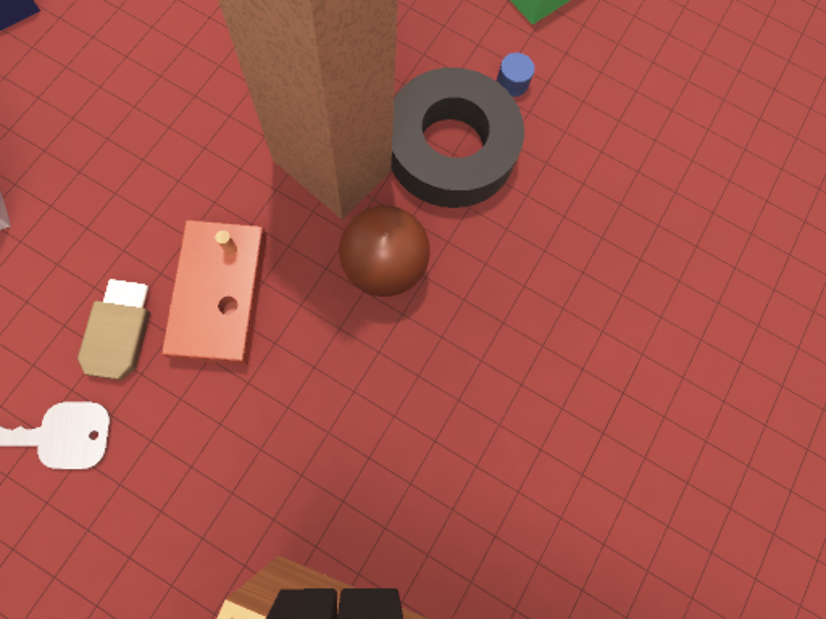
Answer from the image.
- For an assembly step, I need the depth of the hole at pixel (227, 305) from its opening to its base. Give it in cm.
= 1.0
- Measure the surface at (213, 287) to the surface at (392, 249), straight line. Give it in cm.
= 8.3
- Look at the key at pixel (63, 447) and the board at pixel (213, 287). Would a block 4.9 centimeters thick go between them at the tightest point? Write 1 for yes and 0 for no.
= 0
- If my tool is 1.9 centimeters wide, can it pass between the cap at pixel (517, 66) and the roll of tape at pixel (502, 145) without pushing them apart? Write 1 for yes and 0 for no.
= 0
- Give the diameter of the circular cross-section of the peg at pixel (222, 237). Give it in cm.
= 0.6
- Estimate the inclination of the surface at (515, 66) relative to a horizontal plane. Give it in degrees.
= 0
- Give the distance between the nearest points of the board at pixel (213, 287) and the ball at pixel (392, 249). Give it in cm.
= 3.7
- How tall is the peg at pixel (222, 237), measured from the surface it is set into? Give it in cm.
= 1.4
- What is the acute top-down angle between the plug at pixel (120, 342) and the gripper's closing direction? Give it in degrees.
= 82
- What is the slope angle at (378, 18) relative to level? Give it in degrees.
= 90
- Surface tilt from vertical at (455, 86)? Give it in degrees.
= 90
